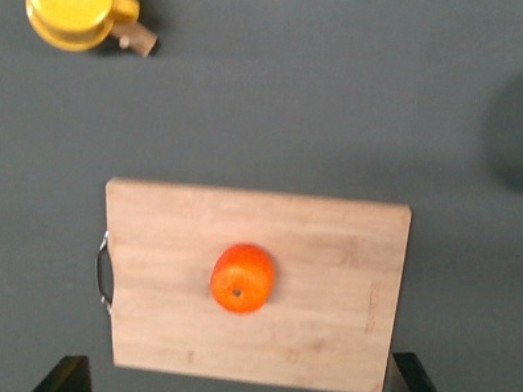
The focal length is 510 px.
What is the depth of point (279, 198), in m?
0.549
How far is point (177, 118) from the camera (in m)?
0.544
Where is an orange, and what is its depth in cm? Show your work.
Pixel: (242, 273)
Opposite edges: (242, 243), (242, 312)
Size in the image = 312 − 243 = 69 px
True size ≈ 7.2 cm
Depth = focal length × true size / size in the image = 510 × 7.2 / 69 = 53.2 cm
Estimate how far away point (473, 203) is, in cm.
54.4
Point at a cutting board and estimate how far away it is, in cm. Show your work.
Pixel: (318, 334)
Opposite edges: (112, 274), (396, 301)
Size in the image = √((396 − 112)² + (301 − 274)²) = 285 px
True size ≈ 32.7 cm
Depth = focal length × true size / size in the image = 510 × 32.7 / 285 = 58.5 cm
